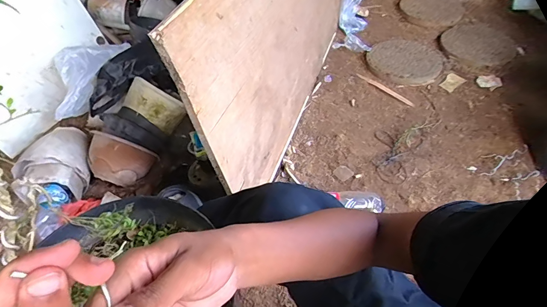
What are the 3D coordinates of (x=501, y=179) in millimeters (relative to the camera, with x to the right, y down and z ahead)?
(657, 74, 984)

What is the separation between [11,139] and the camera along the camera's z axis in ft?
3.84

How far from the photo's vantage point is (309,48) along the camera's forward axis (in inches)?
49.10

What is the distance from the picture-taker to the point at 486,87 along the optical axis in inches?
48.29

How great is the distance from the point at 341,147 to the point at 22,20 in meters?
1.15

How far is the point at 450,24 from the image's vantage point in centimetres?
146.4

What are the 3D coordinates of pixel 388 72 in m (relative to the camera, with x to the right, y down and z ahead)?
(0.438, -0.309, 1.303)

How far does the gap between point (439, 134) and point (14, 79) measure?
1416 mm

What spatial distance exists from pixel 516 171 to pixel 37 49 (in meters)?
1.59

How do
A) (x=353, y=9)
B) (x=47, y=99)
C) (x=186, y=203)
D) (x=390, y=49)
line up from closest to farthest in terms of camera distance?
1. (x=186, y=203)
2. (x=47, y=99)
3. (x=390, y=49)
4. (x=353, y=9)

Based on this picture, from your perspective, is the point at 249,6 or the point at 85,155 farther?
the point at 85,155

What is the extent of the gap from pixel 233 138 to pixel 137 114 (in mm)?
448

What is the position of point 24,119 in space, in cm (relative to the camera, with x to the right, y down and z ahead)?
(-86.2, -11.9, 118.5)

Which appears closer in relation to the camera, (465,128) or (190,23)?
(190,23)

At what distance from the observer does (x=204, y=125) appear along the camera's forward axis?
680mm

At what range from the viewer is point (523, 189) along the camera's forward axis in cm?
95.4

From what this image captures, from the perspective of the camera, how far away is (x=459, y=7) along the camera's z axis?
153.7 cm

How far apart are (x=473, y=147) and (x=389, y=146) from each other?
249 millimetres

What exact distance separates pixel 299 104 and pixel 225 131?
1.621 feet

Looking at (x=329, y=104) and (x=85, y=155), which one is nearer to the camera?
(x=85, y=155)

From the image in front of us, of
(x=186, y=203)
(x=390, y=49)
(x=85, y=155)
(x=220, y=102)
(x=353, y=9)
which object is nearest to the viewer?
(x=220, y=102)

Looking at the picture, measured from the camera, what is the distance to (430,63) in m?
1.29

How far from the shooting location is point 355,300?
0.46m
